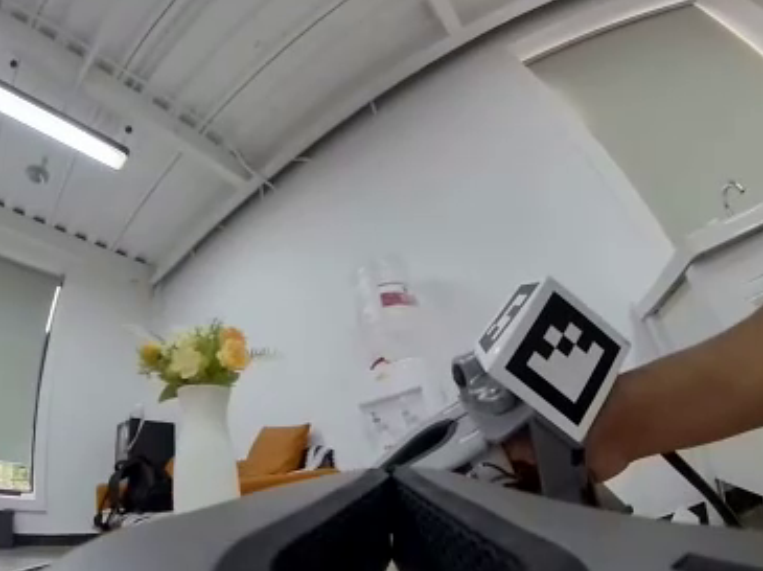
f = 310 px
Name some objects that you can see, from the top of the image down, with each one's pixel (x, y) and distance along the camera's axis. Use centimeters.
- yellow flower bouquet: [216, 352], 41.5 cm
- white vase: [205, 473], 35.6 cm
- black backpack: [134, 484], 143.1 cm

